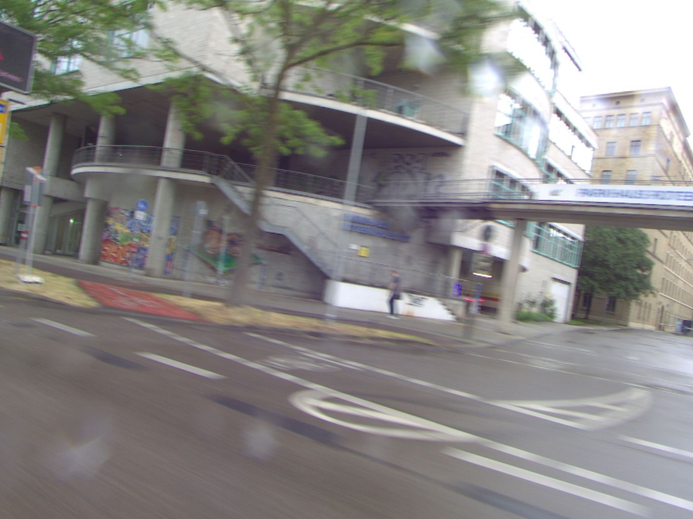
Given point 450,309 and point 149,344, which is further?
point 450,309

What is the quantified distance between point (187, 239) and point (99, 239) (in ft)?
23.6

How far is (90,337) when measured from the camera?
815 centimetres

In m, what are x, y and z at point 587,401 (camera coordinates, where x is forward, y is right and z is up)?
(8.21, 4.17, -2.37)

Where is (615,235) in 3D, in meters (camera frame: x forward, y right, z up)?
(50.03, 28.17, 2.42)

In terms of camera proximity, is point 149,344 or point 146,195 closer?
point 149,344

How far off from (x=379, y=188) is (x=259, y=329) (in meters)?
17.2

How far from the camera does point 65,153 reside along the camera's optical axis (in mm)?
38379

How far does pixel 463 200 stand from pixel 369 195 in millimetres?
7857

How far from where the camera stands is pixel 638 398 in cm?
923

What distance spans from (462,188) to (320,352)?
16.6 meters

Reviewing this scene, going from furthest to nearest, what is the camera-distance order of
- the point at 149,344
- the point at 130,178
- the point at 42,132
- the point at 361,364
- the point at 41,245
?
the point at 42,132 > the point at 41,245 > the point at 130,178 > the point at 361,364 > the point at 149,344

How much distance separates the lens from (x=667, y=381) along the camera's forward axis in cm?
1225

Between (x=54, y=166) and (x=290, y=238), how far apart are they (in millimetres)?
19517

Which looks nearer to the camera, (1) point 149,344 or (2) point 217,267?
(1) point 149,344

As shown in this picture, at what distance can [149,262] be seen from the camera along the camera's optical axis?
23.0 m

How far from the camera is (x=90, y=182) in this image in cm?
2735

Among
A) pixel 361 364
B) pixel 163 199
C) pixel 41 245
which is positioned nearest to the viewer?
pixel 361 364

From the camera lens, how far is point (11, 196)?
1433 inches

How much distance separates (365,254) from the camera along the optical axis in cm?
2380

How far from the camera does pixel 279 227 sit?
22.1m

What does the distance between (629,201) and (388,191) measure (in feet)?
42.0

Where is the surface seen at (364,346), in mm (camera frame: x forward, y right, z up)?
(12142, 464, -2096)
